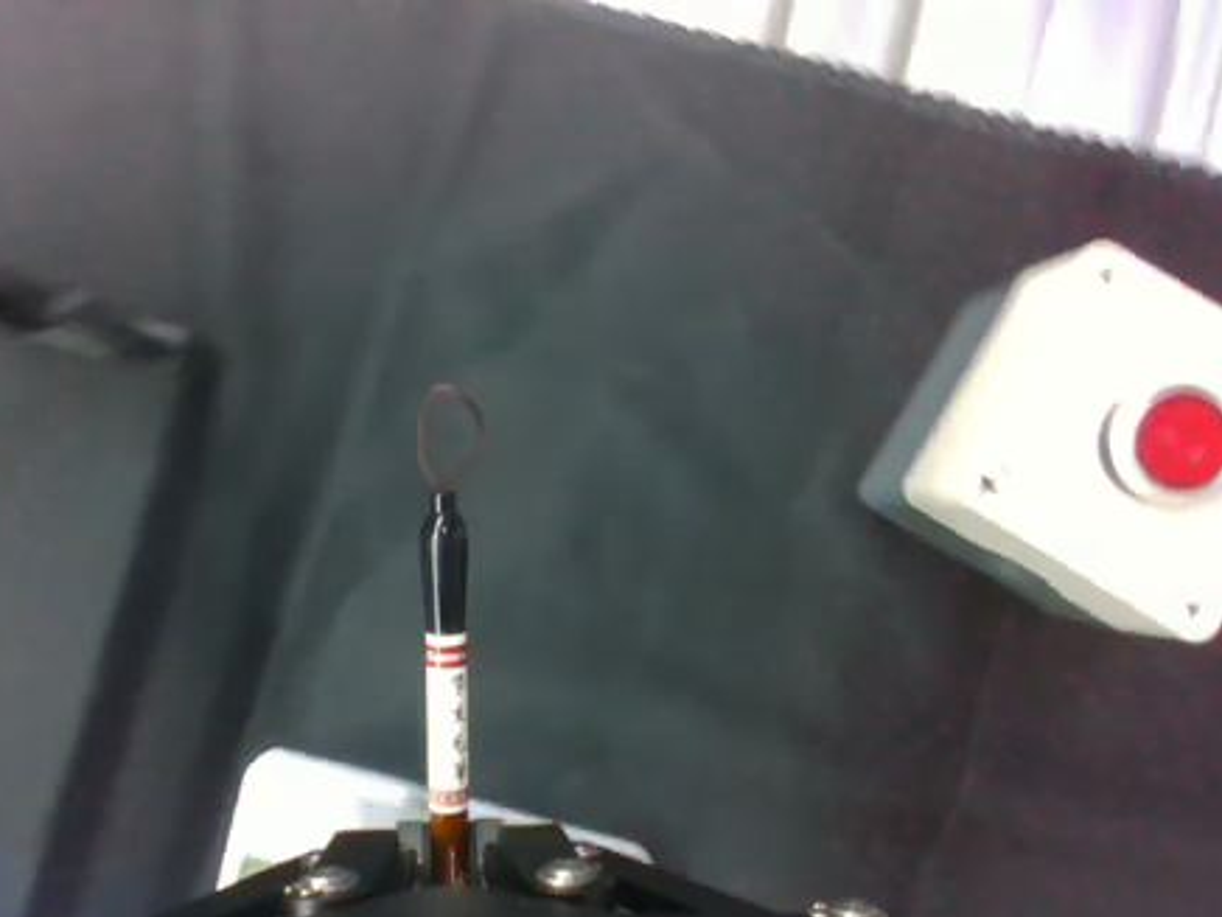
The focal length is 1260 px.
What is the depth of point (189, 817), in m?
0.399
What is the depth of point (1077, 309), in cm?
31.8
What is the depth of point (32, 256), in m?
0.398
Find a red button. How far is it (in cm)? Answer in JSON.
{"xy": [1186, 433], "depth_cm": 30.4}
